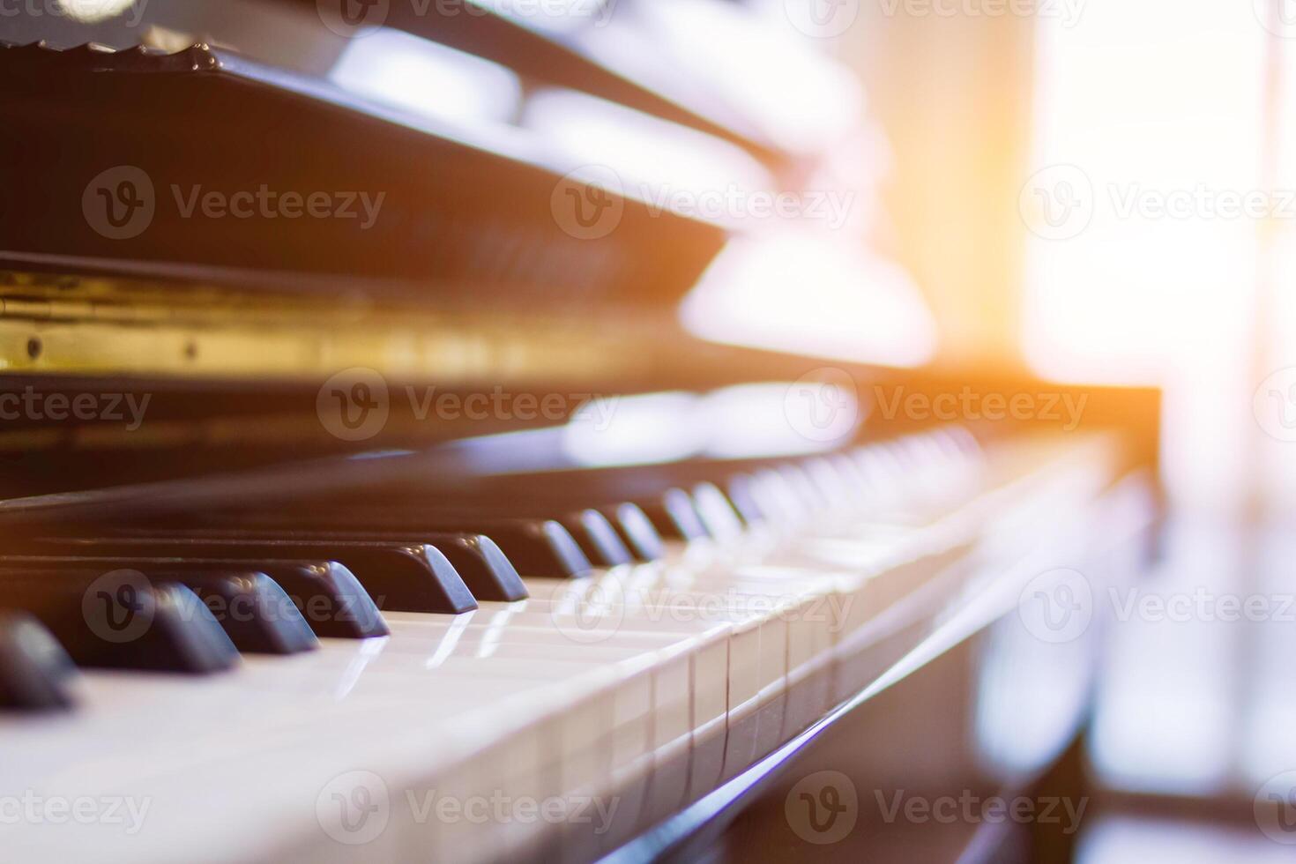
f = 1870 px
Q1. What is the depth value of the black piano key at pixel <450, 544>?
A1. About 0.378 metres

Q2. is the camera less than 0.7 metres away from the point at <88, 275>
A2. Yes

